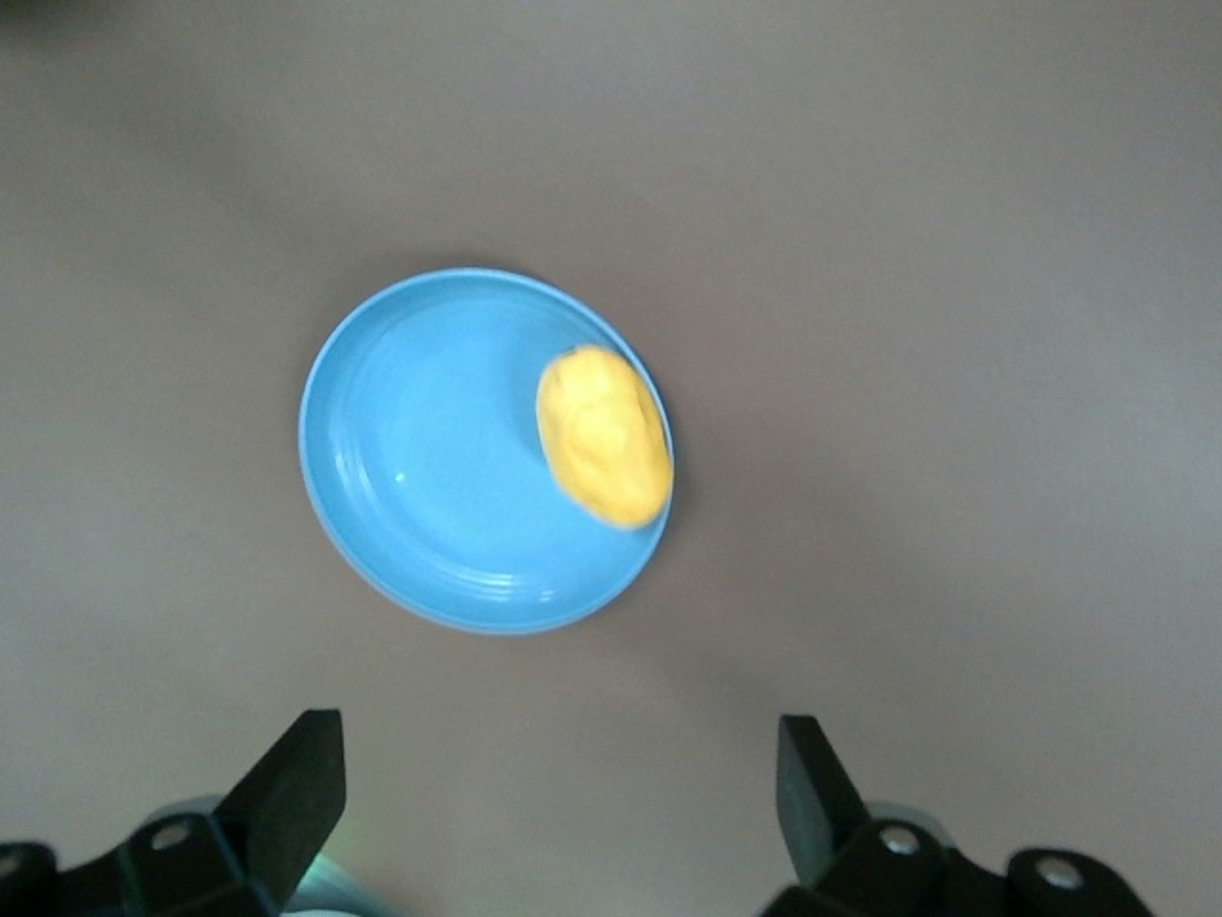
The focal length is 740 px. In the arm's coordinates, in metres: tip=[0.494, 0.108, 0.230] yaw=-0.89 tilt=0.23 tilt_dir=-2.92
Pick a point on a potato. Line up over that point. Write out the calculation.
Potato: at (606, 436)
Going straight down, the gripper lands at: (628, 467)
Error right in the image ≈ -0.009 m
Error up in the image ≈ 0.015 m
Image right, in the arm's axes = (cos(yaw), sin(yaw)) = (cos(-0.89), sin(-0.89)) = (0.629, -0.777)
Image up, in the arm's axes = (-sin(yaw), cos(yaw)) = (0.777, 0.629)
Move = error right × image right + error up × image up = -0.009 × (0.629, -0.777) + 0.015 × (0.777, 0.629) = (0.006, 0.016) m
Target = tip + move = (0.494, 0.108) + (0.006, 0.016) = (0.500, 0.124) m
Distance to move = √(0.006² + 0.016²) = 0.017 m
Lined up before moving (within 0.02 m)? 0.017 < 0.02, so yes
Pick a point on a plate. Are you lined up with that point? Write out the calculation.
Plate: at (449, 505)
Going straight down, the gripper lands at: (628, 467)
Error right in the image ≈ -0.102 m
Error up in the image ≈ -0.041 m
Image right, in the arm's axes = (cos(yaw), sin(yaw)) = (cos(-0.89), sin(-0.89)) = (0.629, -0.777)
Image up, in the arm's axes = (-sin(yaw), cos(yaw)) = (0.777, 0.629)
Move = error right × image right + error up × image up = -0.102 × (0.629, -0.777) + (-0.041) × (0.777, 0.629) = (-0.096, 0.053) m
Target = tip + move = (0.494, 0.108) + (-0.096, 0.053) = (0.398, 0.161) m
Distance to move = √((-0.096)² + 0.053²) = 0.110 m
Lined up (within 0.02 m)? 0.110 ≥ 0.02, so no
